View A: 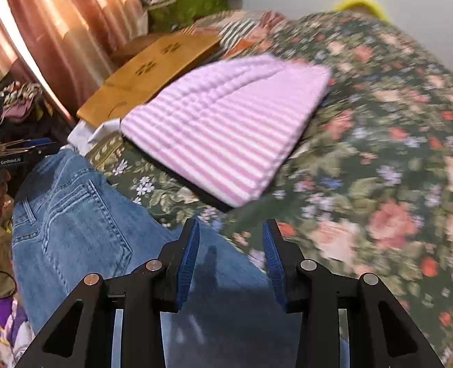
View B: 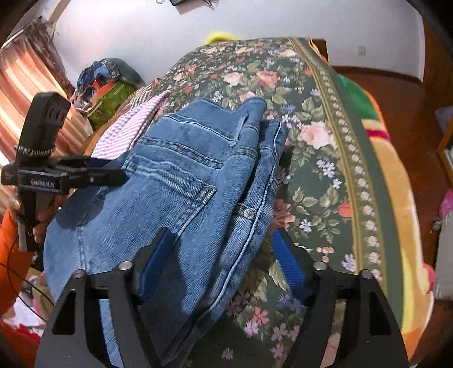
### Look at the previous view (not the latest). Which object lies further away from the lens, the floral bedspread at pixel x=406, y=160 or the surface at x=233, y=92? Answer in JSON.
{"value": "surface at x=233, y=92"}

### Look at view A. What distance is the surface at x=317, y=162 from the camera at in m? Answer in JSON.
{"value_m": 0.240}

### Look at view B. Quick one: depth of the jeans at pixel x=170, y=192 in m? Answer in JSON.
{"value_m": 0.141}

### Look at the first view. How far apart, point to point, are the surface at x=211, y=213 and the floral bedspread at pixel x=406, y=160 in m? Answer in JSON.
{"value_m": 0.250}

